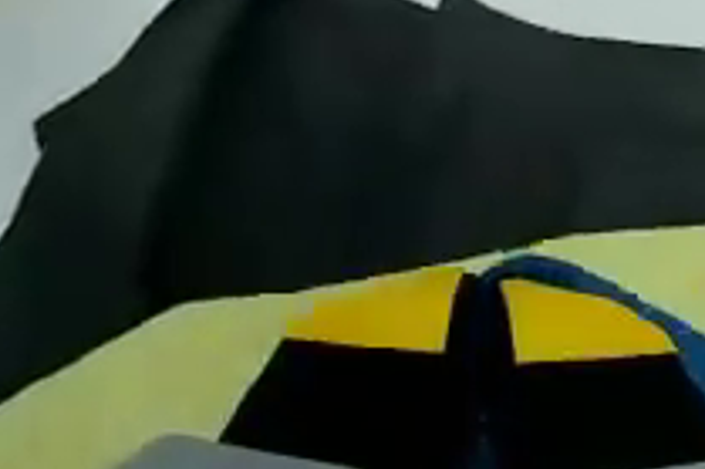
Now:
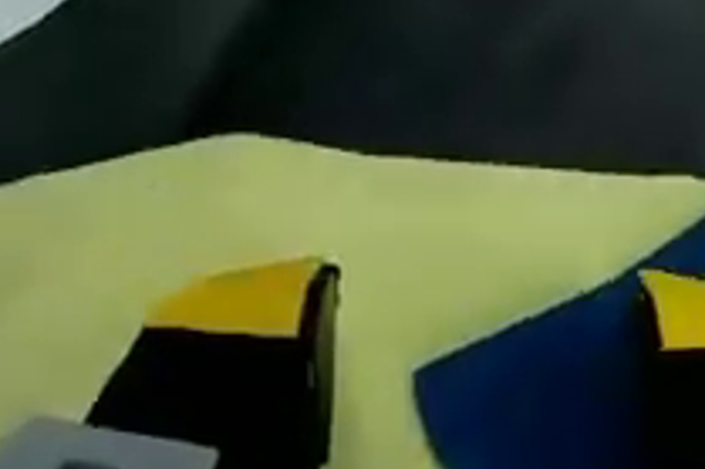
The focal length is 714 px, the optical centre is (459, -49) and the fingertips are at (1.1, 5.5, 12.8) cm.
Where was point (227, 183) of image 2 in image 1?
[193, 346]
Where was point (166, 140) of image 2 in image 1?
[133, 321]
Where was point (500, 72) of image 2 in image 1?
[396, 179]
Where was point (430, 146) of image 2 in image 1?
[350, 269]
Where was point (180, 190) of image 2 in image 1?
[154, 363]
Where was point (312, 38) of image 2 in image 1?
[225, 193]
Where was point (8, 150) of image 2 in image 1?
[6, 366]
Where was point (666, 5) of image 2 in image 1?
[527, 71]
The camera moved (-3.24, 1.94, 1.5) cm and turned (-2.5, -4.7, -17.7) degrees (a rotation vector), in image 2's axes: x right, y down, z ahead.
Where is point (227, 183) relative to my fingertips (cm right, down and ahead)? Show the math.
Same point in image 1: (193, 346)
Lens distortion: too large to triangulate
Depth by eye ≈ 16.1 cm
Right of the camera ≈ -5.7 cm
Down from the camera ≈ 5.7 cm
From the fingertips = (right, down, depth) - fingertips = (-5.7, 5.7, 16.1) - (1.1, 5.5, 12.8) = (-6.8, 0.2, 3.3) cm
Between the fingers? no
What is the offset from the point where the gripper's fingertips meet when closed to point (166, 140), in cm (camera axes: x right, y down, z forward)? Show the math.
Same point in image 1: (133, 321)
Lens distortion: too large to triangulate
Depth by eye ≈ 17.2 cm
Right of the camera ≈ -7.7 cm
Down from the camera ≈ 5.0 cm
From the fingertips = (right, down, depth) - fingertips = (-7.7, 5.0, 17.2) - (1.1, 5.5, 12.8) = (-8.8, -0.5, 4.4) cm
Between the fingers? no
